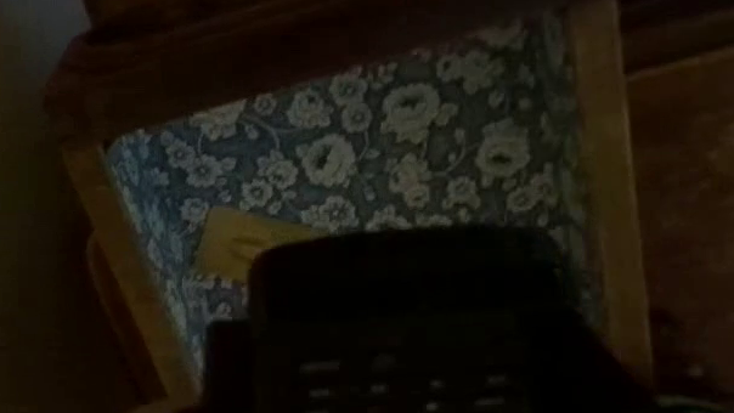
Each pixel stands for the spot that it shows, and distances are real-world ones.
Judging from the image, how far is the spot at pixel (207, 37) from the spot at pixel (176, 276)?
96 mm
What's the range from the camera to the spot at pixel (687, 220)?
417 mm
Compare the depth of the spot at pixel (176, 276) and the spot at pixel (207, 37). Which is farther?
the spot at pixel (176, 276)
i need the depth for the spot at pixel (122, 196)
288 mm
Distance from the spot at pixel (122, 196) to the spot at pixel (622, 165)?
163 mm
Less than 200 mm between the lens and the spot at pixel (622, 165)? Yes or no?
no
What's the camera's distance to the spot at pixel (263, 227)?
354 mm
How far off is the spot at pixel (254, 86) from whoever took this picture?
276 mm
